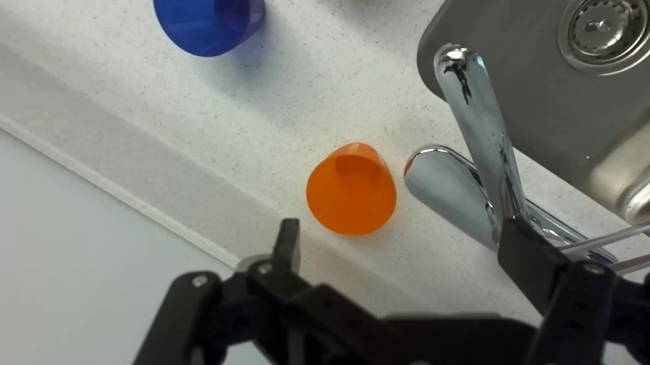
Operator: What depth would a depth sensor at the camera report for the orange cup at (352, 194)?
Robot: 14.8 inches
Operator: Which of these two is further from the camera: the spout at (480, 116), the point at (402, 126)?
Robot: the point at (402, 126)
Operator: Find the distance between the point at (342, 102) and the camera.
Robot: 14.6 inches
Operator: Is the point at (497, 83) farther from the camera than the point at (78, 219)?
Robot: yes
Operator: need distance the orange cup at (352, 194) to the spout at (480, 116)
Robot: 6.9 inches
